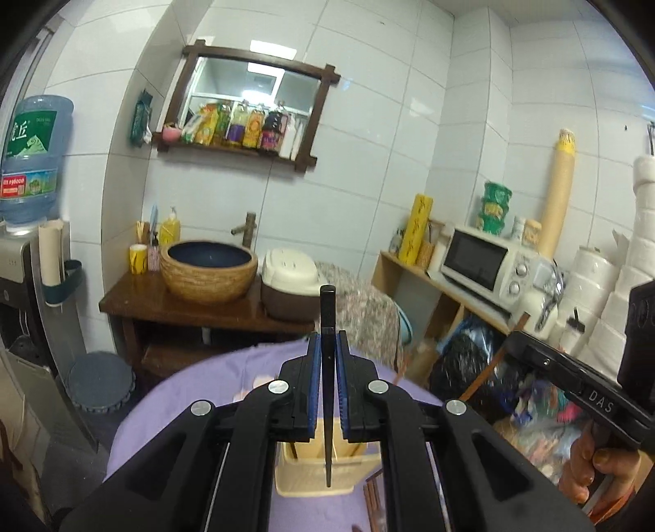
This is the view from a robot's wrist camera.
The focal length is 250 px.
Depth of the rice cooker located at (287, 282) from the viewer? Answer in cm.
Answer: 76 centimetres
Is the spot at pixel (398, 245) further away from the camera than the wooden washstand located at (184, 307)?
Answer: yes
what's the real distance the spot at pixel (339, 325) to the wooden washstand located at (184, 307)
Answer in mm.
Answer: 548 millimetres
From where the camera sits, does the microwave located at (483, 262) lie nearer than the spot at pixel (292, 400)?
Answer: no
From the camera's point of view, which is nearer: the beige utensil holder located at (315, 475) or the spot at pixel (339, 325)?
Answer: the beige utensil holder located at (315, 475)
